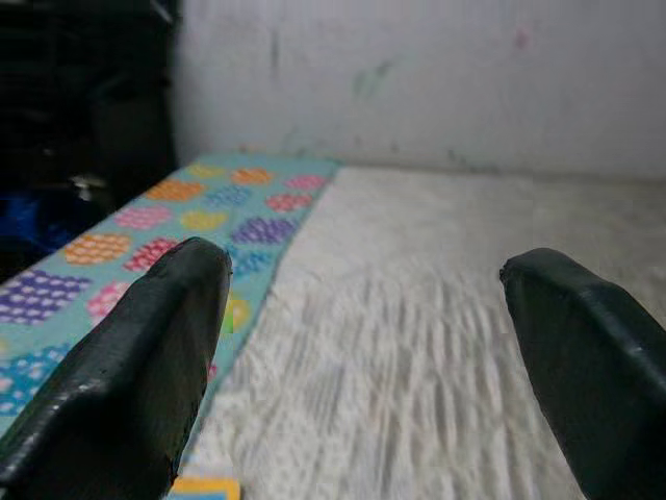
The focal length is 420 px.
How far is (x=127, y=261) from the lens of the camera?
2.845ft

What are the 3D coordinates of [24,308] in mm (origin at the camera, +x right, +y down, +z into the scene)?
(-530, 105, 728)

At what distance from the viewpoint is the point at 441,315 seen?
0.72m

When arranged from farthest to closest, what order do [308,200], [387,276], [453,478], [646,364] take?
[308,200], [387,276], [453,478], [646,364]

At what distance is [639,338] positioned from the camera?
6.4 cm

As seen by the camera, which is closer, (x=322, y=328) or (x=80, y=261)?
(x=322, y=328)

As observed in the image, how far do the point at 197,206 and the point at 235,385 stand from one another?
64.6 cm

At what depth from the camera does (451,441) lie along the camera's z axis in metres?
0.50

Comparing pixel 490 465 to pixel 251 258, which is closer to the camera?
pixel 490 465

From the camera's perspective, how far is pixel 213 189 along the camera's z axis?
1.22 meters

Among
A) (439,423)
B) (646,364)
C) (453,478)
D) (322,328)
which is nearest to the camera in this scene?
(646,364)

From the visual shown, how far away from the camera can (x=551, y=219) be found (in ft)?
3.48

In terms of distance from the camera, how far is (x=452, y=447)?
0.49 meters

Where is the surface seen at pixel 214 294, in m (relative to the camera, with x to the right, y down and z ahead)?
(-0.025, 0.010, 0.090)

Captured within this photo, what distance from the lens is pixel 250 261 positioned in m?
0.87

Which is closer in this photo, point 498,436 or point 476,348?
point 498,436

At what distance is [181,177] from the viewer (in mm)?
1290

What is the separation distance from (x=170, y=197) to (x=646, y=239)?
3.911 feet

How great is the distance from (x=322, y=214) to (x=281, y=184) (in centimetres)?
23.1

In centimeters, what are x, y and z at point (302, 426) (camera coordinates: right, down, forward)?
(-3.7, 22.1, 52.3)

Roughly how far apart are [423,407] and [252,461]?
0.22 m

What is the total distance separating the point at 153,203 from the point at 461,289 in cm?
81.0

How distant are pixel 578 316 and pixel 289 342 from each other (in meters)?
0.61
